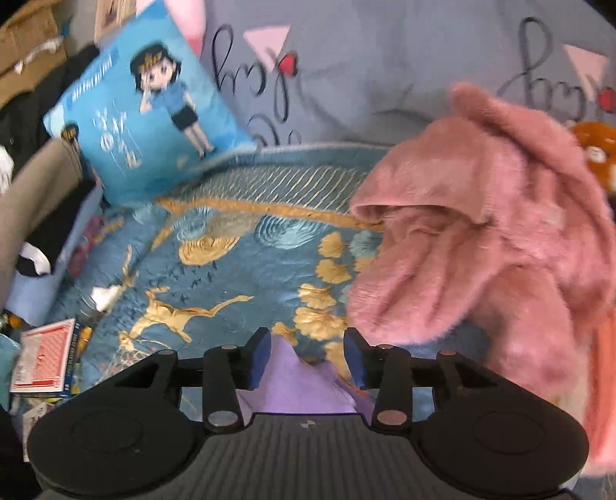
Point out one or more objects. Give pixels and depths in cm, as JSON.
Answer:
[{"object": "grey printed cover", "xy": [385, 77], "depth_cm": 39.2}]

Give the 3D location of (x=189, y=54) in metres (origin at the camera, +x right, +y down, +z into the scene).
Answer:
(-0.227, -0.417, 0.403)

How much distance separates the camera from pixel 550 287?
19.5 centimetres

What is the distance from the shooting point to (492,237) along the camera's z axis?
0.23 metres

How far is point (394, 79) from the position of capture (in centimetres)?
38.9

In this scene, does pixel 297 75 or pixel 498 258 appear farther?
pixel 297 75

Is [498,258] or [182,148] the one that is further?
[182,148]

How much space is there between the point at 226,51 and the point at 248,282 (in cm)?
49.1

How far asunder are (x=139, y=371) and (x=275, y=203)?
0.39 metres

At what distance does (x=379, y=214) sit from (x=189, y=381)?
0.32 m

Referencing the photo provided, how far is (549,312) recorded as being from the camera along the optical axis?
0.609 ft

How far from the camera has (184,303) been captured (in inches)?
13.36

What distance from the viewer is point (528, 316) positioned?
0.19 metres

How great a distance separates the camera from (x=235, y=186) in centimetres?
49.4

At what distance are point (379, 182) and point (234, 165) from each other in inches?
13.02

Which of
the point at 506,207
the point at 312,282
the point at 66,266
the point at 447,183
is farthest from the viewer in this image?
the point at 66,266

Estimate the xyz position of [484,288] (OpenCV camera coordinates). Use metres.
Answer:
(0.160, 0.017, 0.223)

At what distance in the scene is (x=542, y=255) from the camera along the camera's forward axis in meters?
0.21
